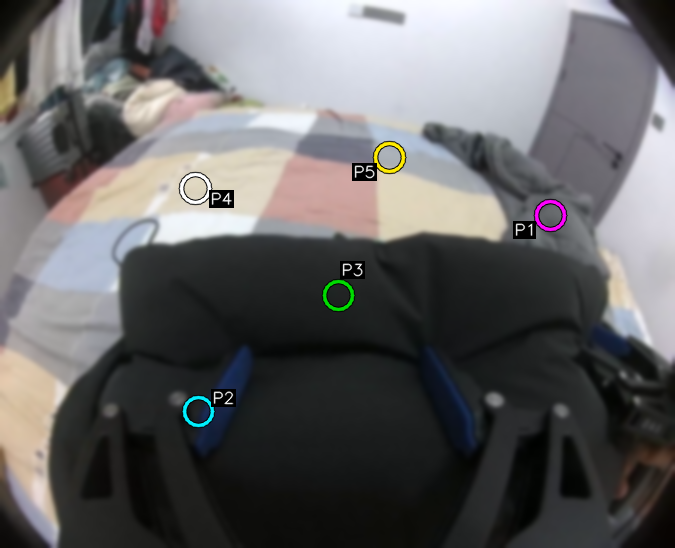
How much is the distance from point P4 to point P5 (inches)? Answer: 17.4
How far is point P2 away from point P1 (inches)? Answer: 25.0
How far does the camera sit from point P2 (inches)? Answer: 2.5
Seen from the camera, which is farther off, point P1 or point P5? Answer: point P5
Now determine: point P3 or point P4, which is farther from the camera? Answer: point P4
